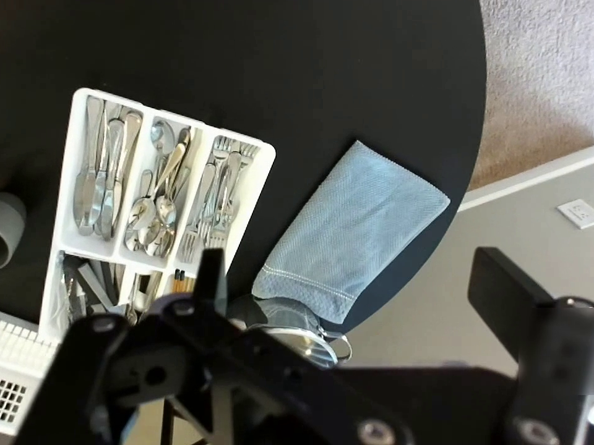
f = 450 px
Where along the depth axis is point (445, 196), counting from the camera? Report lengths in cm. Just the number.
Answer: 81.4
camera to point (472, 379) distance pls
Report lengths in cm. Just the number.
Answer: 9.5
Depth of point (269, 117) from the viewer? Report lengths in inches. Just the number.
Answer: 27.2
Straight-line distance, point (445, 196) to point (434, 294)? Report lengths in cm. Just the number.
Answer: 71.7
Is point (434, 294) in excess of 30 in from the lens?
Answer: yes
